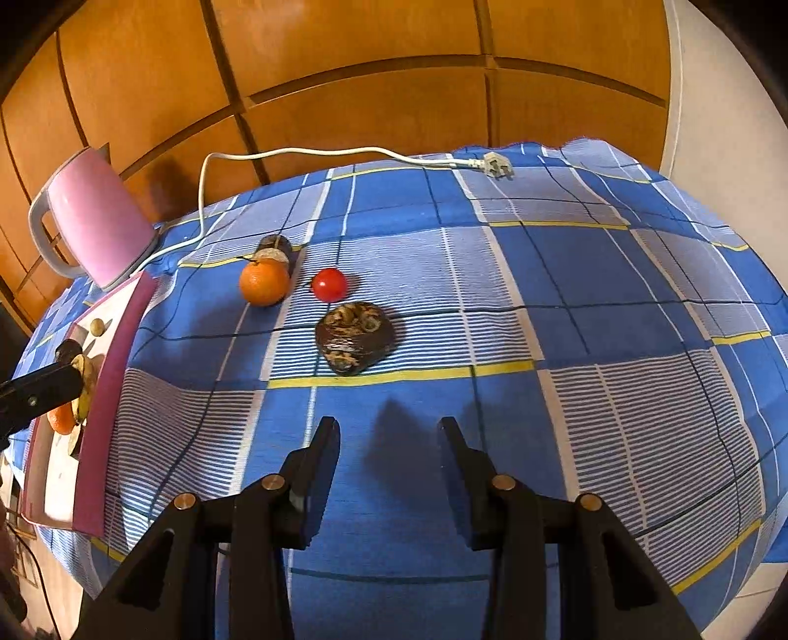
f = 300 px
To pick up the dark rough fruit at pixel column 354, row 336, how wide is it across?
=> approximately 1.7 inches
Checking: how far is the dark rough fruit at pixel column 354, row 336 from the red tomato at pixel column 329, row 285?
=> approximately 2.4 inches
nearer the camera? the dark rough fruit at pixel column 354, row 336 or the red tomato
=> the dark rough fruit
